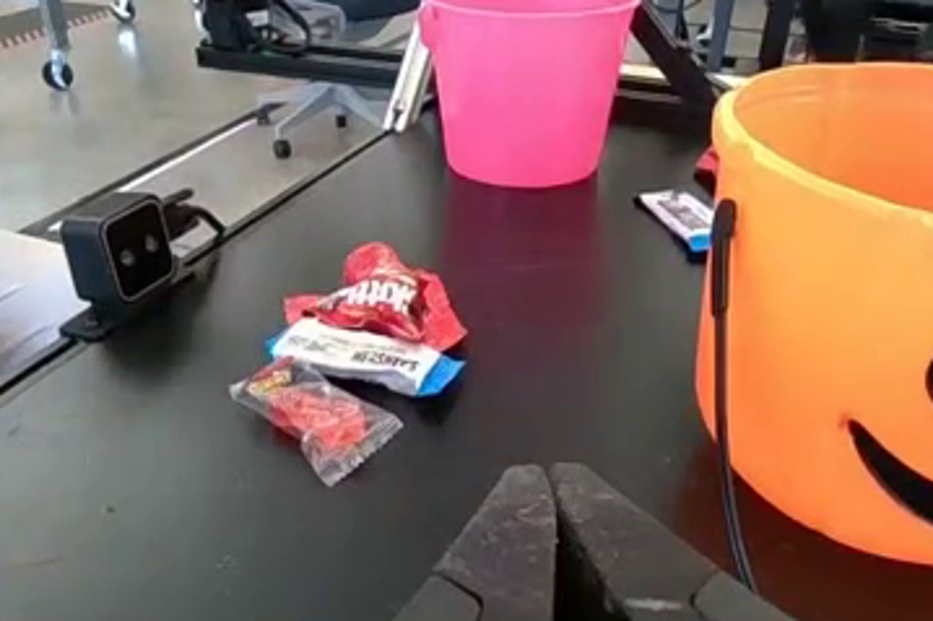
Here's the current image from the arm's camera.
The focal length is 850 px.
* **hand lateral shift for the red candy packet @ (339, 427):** 0.059 metres left
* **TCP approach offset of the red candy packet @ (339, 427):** 0.214 metres
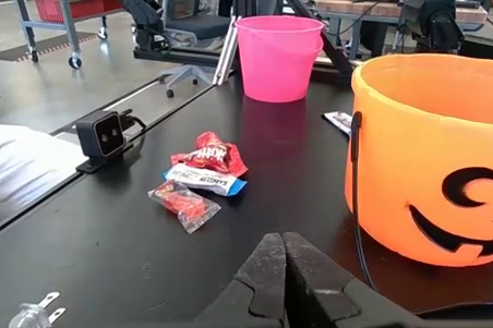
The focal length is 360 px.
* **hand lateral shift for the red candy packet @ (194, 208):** 0.059 metres left
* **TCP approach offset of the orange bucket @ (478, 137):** 0.108 metres
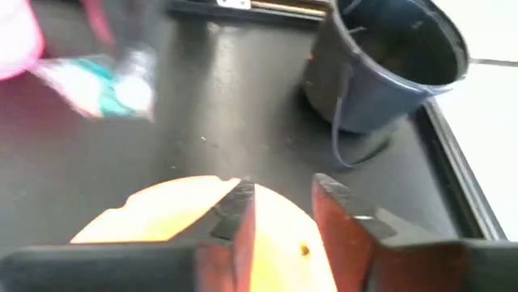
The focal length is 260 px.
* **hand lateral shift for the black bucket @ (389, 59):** 0.185 metres right
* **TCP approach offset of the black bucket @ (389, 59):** 0.310 metres
